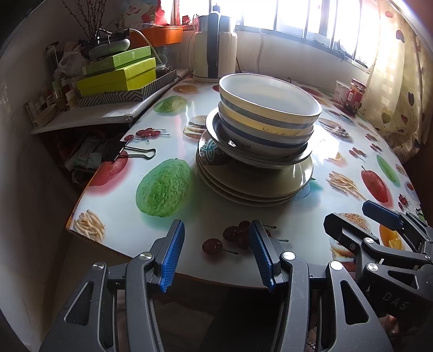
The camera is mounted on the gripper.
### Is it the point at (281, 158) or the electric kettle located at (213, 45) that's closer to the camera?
In the comparison between the point at (281, 158) and the electric kettle located at (213, 45), the closer to the camera is the point at (281, 158).

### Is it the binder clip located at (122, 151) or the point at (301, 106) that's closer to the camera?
In the comparison between the binder clip located at (122, 151) and the point at (301, 106), the closer to the camera is the point at (301, 106).

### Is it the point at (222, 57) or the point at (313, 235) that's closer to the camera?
In the comparison between the point at (222, 57) and the point at (313, 235), the closer to the camera is the point at (313, 235).

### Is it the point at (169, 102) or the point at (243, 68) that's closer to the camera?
In the comparison between the point at (169, 102) and the point at (243, 68), the closer to the camera is the point at (169, 102).

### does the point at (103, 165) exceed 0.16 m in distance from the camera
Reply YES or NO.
YES

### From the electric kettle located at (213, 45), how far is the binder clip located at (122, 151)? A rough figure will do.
A straight line from the electric kettle located at (213, 45) to the binder clip located at (122, 151) would be 0.35 m long.

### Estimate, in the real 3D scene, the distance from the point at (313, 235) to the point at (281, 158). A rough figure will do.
The distance separating the point at (313, 235) and the point at (281, 158) is roughly 0.10 m.

